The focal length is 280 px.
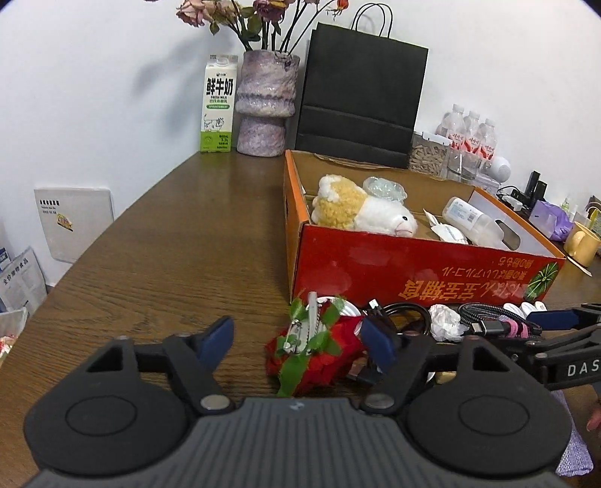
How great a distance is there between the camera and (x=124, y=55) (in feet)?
1.721

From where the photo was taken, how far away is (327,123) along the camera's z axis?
55.7 centimetres

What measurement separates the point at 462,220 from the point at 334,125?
34.9cm

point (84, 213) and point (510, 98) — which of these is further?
point (84, 213)

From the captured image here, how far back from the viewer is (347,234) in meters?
0.179

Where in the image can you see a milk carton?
[219, 103]

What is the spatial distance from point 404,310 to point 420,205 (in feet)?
0.866

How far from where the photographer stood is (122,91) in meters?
0.583

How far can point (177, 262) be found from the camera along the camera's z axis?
0.800ft

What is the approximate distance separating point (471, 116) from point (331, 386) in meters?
0.788

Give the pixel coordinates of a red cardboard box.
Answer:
[421, 278]

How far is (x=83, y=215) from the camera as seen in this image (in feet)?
2.538

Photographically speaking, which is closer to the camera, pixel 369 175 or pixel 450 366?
pixel 450 366

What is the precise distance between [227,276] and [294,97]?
0.481 metres

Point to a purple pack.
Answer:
(552,220)

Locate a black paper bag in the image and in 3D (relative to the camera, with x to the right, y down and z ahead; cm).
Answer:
(361,94), at (13.5, -33.7, 52.4)

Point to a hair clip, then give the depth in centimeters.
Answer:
[316, 349], 13.9 centimeters

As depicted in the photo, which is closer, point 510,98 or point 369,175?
point 369,175

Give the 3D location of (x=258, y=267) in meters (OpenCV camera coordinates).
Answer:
(-0.036, 0.015, 0.256)

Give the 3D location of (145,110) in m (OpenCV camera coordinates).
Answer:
(-0.423, -0.391, 0.621)

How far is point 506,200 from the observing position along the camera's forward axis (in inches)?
25.12

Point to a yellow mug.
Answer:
(582, 242)

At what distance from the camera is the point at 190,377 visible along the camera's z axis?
6.9cm
